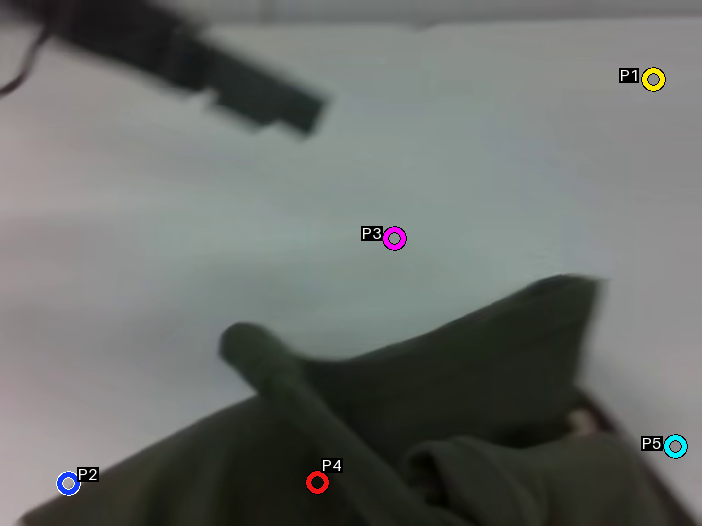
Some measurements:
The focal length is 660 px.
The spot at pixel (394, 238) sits 441 mm from the camera.
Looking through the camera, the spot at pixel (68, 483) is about 281 mm away.
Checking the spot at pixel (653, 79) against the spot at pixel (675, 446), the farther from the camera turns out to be the spot at pixel (653, 79).
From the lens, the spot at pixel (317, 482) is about 271 mm away.
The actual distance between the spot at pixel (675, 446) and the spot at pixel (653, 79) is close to 488 mm.
